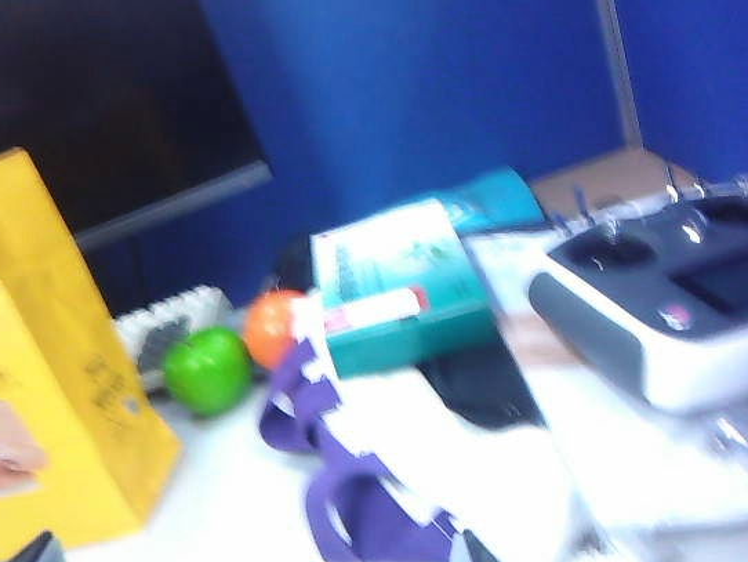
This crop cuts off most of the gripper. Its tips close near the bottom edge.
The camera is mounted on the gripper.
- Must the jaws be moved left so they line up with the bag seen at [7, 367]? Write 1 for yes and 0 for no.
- 1
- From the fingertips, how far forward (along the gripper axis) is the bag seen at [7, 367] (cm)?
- 26.3 cm.
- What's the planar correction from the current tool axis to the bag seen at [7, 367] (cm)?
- 20.0 cm left, 17.6 cm down.
